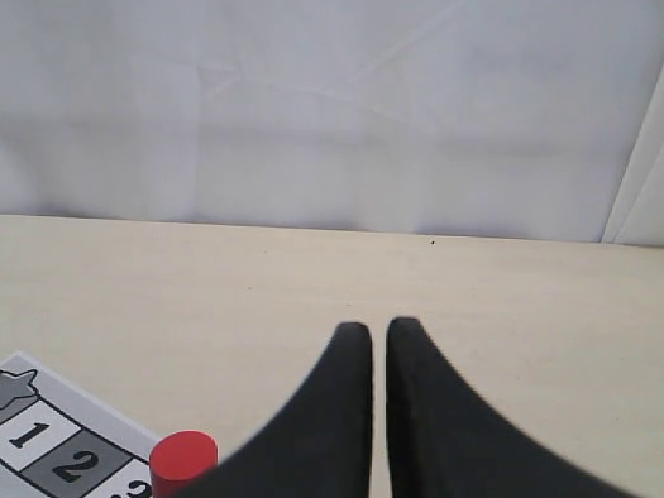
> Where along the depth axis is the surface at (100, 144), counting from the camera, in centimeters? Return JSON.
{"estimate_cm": 67}
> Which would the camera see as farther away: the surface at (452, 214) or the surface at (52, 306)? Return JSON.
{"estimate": "surface at (452, 214)"}
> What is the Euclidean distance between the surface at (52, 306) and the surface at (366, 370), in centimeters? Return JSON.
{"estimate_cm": 51}
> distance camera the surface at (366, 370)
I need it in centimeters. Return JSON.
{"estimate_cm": 10}
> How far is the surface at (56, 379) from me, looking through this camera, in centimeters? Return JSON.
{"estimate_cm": 46}
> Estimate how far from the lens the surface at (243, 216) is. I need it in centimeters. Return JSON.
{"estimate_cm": 70}
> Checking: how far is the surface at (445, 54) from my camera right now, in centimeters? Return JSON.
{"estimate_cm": 62}
